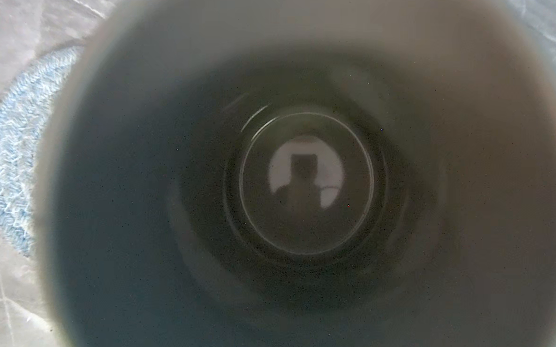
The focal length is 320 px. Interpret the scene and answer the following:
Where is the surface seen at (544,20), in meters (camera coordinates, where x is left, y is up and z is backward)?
(-0.142, 0.077, -0.154)

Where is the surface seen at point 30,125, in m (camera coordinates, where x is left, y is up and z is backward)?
(0.121, 0.022, -0.173)

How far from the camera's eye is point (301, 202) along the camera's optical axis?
159 millimetres

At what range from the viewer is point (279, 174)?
0.524ft

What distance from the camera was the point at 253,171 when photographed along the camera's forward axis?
16.0 centimetres

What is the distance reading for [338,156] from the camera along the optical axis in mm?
157

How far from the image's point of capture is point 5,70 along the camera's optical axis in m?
0.178

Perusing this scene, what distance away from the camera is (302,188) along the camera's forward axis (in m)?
0.159

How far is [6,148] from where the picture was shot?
17.4cm

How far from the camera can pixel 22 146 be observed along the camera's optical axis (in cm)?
17.4

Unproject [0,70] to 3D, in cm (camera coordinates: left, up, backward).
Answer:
(13.9, 4.9, -17.9)

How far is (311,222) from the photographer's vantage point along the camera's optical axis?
6.26 inches
